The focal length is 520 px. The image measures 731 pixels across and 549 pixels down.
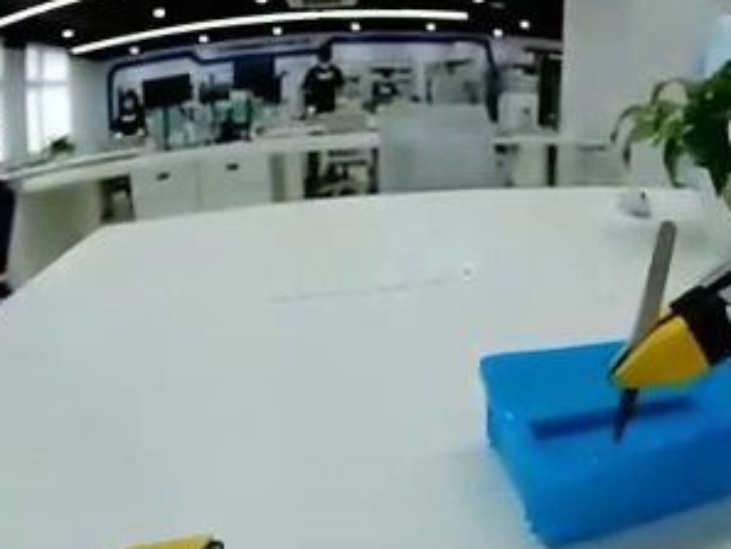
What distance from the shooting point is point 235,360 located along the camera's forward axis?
0.45 m

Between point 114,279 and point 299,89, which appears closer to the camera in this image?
point 114,279

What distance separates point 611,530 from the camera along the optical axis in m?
0.22

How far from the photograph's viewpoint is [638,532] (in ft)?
0.71

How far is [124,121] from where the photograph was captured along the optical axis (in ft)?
17.87

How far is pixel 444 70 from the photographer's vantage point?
4858 mm

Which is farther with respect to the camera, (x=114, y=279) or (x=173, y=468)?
(x=114, y=279)

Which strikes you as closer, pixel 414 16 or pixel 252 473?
pixel 252 473

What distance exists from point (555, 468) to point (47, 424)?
381 mm

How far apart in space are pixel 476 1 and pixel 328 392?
17.145 feet

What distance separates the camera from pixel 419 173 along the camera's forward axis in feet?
6.09

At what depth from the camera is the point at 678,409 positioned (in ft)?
1.01

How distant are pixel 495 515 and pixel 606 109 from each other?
11.076 ft

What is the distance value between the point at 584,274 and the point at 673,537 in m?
0.43

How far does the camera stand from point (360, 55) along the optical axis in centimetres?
495.7

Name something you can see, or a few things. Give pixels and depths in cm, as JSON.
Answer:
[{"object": "container", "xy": [643, 459], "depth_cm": 20.0}]

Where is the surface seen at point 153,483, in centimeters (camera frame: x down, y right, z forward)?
(12.7, -14.1, 29.3)

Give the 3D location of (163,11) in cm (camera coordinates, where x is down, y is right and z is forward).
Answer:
(-288.5, -240.9, 497.8)
